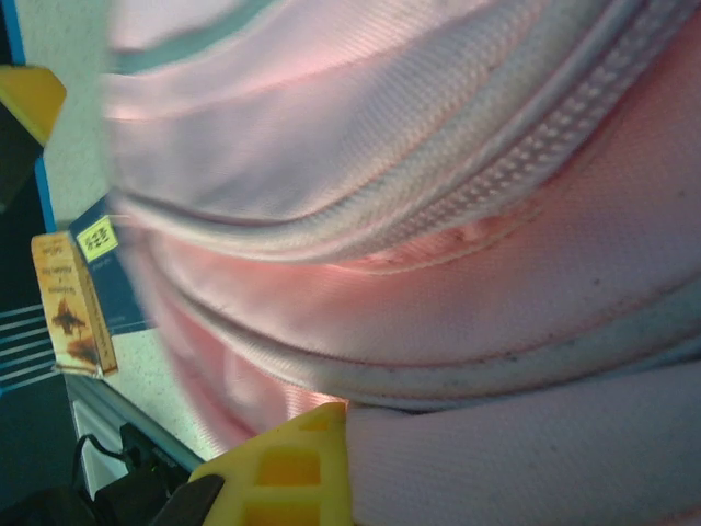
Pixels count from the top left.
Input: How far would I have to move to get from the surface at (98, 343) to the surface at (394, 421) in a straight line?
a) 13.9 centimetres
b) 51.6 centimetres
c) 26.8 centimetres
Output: b
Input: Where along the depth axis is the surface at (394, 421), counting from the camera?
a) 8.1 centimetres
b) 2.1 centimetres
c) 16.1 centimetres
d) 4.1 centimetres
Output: a
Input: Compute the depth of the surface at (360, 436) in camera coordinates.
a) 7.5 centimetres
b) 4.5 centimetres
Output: a
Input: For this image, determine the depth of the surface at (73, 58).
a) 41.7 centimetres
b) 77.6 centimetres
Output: a
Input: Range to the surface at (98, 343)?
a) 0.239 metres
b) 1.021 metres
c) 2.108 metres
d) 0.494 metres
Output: d
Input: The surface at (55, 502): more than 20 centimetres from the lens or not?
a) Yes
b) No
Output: a
